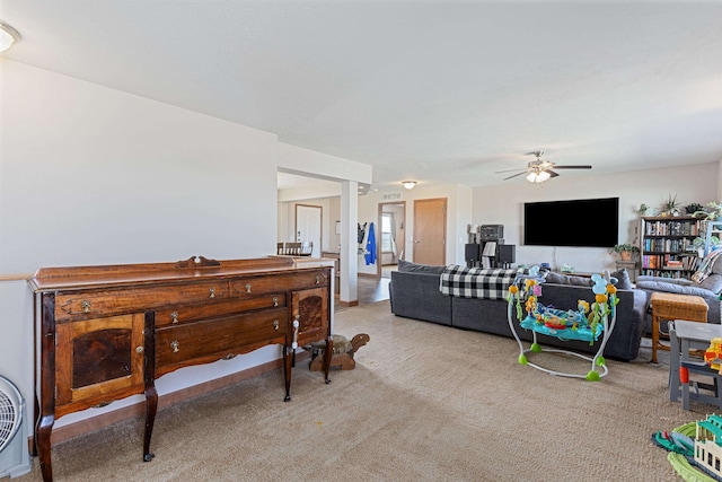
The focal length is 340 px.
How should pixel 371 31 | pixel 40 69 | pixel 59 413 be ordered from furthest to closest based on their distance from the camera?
pixel 40 69
pixel 371 31
pixel 59 413

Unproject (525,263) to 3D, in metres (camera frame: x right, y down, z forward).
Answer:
(3.71, 0.51, 7.70)

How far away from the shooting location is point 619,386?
106 inches

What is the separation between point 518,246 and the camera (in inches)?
308

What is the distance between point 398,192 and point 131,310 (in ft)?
24.9

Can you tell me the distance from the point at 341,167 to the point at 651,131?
3828 mm

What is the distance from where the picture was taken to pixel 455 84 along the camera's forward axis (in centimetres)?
260

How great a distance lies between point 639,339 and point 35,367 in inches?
180

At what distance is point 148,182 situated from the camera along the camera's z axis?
9.13 feet

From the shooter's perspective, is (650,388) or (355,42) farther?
(650,388)

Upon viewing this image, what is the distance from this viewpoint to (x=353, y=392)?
2592 millimetres

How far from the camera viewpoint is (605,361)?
3.21 meters

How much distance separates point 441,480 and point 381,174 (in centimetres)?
550

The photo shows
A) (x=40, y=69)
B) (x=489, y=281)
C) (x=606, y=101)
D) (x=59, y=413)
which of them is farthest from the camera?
(x=489, y=281)

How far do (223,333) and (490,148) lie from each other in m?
4.02

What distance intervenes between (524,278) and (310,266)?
2.30 m

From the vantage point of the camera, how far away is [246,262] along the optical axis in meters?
2.92

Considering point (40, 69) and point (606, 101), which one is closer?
point (40, 69)

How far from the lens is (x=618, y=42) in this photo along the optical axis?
6.68 feet

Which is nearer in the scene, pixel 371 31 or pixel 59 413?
pixel 59 413

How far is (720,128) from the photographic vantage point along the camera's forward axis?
373cm

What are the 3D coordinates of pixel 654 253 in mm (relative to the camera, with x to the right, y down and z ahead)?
(5148, 217, 5977)

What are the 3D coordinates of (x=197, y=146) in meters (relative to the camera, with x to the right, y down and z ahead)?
(-1.47, -0.86, 3.08)
